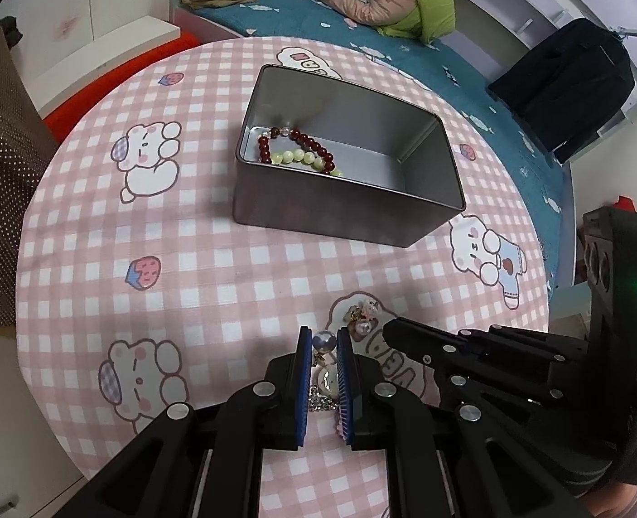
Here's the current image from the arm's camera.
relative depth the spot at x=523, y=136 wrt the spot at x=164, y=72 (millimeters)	825
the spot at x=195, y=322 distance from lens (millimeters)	155
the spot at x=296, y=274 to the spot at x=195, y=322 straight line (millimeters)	73
